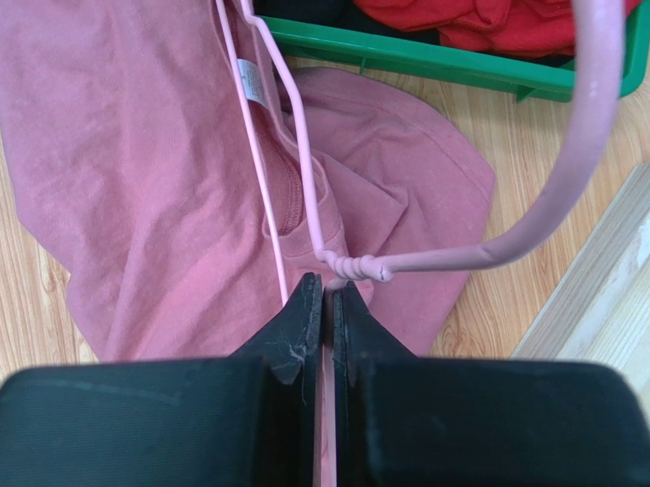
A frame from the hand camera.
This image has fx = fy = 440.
Q: Under 10 centimeters from the camera, pixel (44,78)? Yes or no?
A: No
Q: Depth to pixel (69,268), please. Give it in centimetres. Leave out the unit.
A: 31.1
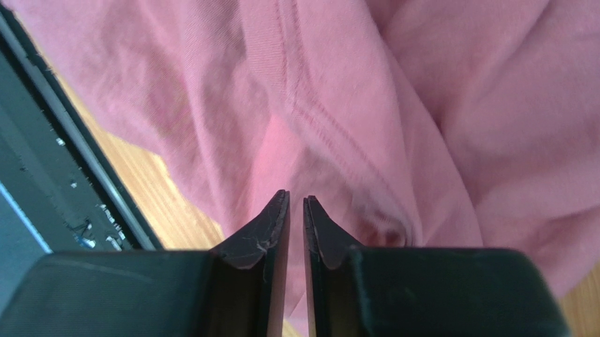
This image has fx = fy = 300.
Q: Under 30 centimeters from the camera, pixel (325,142)? Yes or no?
A: Yes
Q: Depth to pixel (408,28), please. Give it in centimetres. Leave out the unit.
A: 14.4
